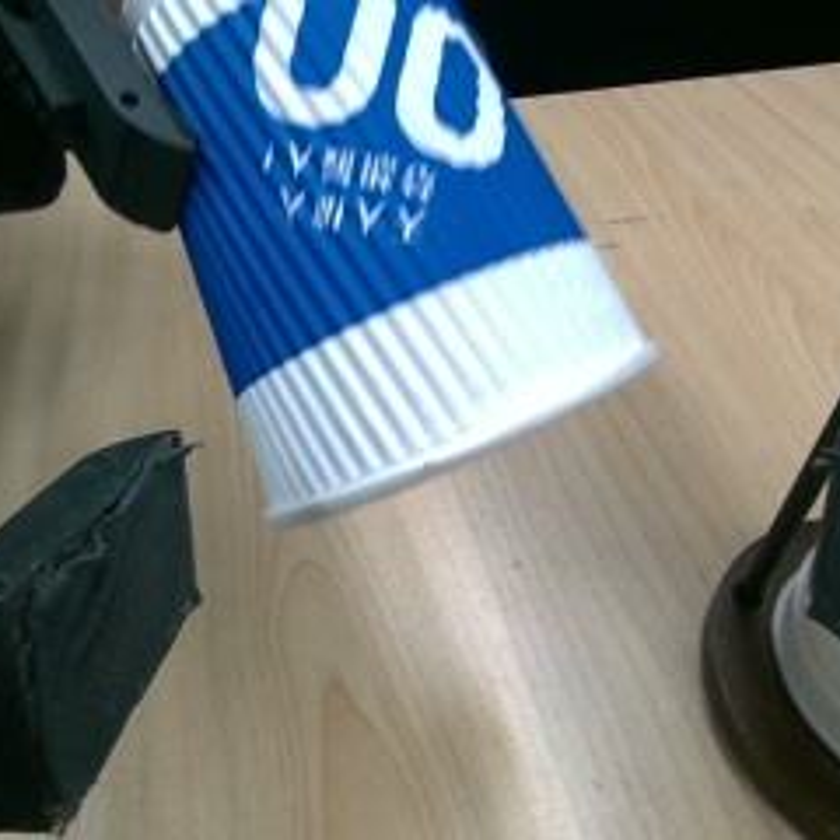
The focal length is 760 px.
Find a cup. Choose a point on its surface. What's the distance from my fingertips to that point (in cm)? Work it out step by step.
Where the fingertips would meet: pixel (496, 463), depth ≈ 11.2 cm
Cup: pixel (397, 260), depth ≈ 11.1 cm
Forward = object depth − fingertip depth = 11.1 − 11.2 = -0.1 cm
Right of the fingertips ≈ -1.4 cm
Down from the fingertips ≈ -3.0 cm
Distance = √(forward² + right² + down²) = √((-0.1)² + (-1.4)² + (-3.0)²) = 3.3 cm
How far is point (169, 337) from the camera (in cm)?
32.4
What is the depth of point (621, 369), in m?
0.117
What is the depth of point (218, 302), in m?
0.125
